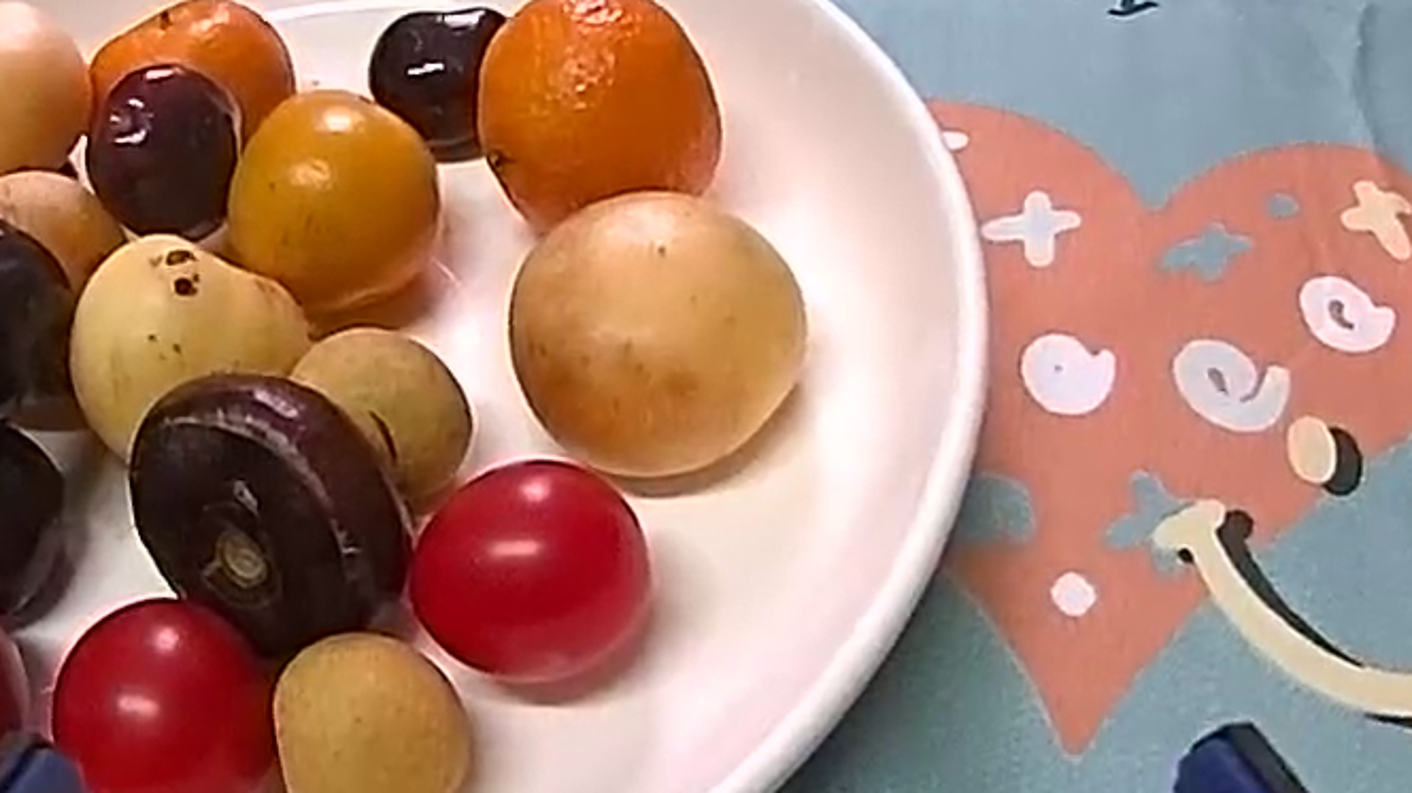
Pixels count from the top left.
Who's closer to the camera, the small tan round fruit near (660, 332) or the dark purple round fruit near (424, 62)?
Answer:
small tan round fruit
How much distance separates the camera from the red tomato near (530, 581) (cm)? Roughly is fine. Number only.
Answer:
17
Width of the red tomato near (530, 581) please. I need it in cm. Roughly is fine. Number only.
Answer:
3
